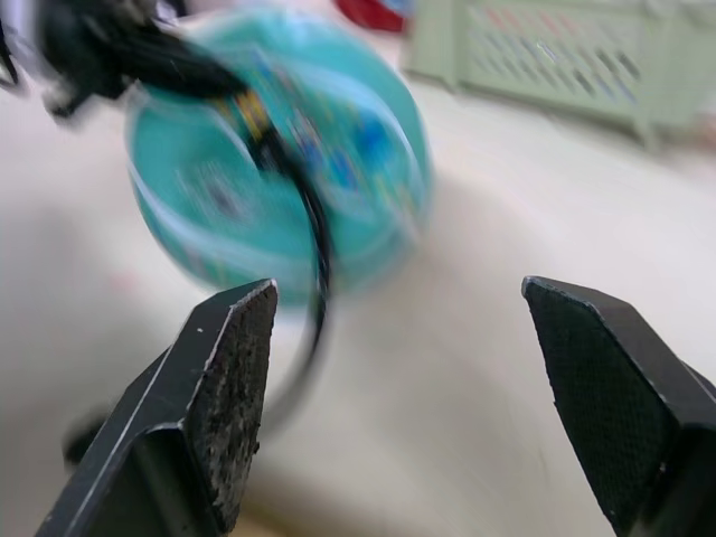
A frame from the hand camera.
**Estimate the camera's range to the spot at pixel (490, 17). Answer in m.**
I'd say 0.43 metres.

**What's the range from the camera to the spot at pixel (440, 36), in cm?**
Maybe 47 centimetres.

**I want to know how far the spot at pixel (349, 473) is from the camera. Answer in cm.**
It's 23 centimetres away.

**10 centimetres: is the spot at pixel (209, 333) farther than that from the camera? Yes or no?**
no

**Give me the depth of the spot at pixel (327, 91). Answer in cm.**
23 centimetres, roughly.

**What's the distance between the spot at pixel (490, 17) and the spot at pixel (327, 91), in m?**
approx 0.29 metres

